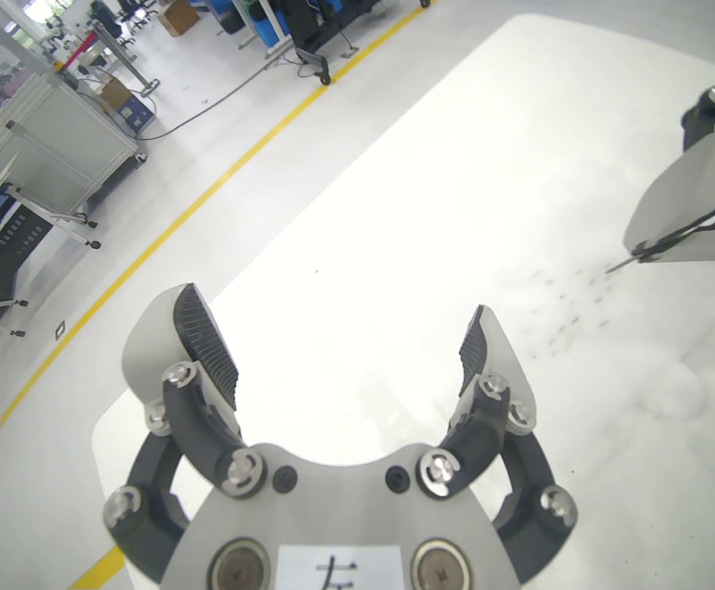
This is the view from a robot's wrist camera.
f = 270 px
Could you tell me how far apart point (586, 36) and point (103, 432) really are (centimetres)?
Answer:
Roughly 93.2 centimetres.
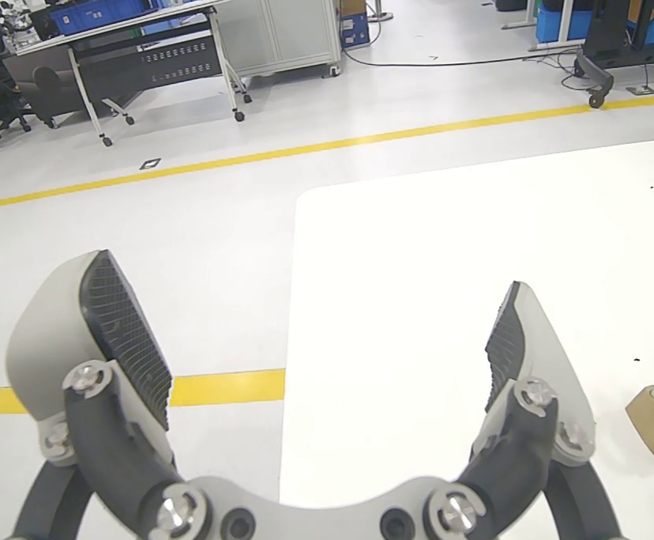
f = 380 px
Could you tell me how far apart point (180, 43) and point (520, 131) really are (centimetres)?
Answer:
Roughly 226.6 centimetres.
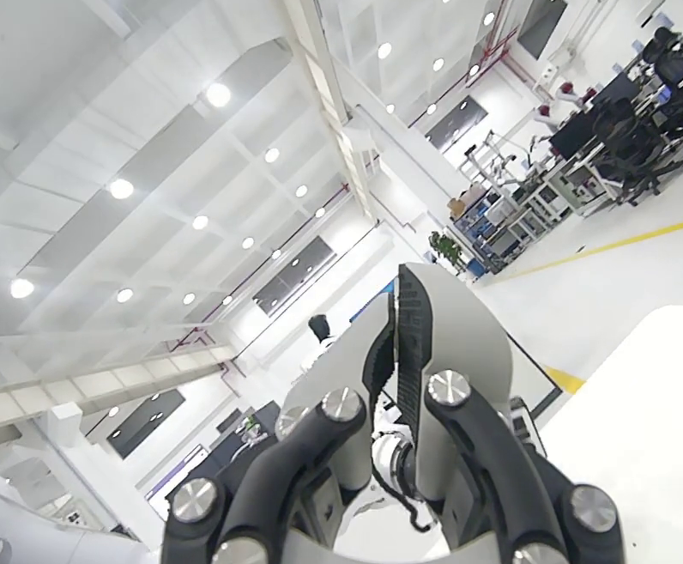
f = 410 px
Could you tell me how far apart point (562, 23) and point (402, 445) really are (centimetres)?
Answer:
Roughly 719.6 centimetres.
